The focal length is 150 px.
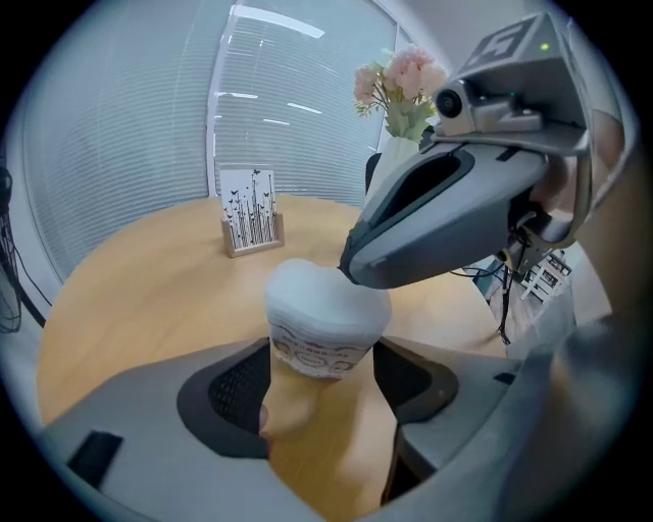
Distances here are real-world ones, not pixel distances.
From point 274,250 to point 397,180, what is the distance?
22.8 centimetres

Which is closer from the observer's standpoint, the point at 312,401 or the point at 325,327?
the point at 325,327

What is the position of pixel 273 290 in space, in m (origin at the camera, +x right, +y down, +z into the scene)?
(-0.029, 0.016, 0.082)

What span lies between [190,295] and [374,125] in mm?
1360

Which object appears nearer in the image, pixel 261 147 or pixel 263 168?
pixel 263 168

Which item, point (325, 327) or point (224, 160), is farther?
point (224, 160)

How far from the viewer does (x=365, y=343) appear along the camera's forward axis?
7.6 cm

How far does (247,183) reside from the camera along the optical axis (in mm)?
217

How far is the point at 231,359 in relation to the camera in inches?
1.67

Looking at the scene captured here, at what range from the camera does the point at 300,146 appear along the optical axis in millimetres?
719

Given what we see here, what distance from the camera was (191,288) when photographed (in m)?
0.162

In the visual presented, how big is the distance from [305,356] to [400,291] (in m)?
0.191

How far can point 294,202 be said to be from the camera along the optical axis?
0.629 metres

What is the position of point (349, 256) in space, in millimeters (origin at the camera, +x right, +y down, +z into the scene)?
(14, -3, 94)

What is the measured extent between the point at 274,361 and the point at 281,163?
0.874 meters

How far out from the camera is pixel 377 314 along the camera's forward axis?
0.080 m

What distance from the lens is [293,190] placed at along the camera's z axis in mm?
841
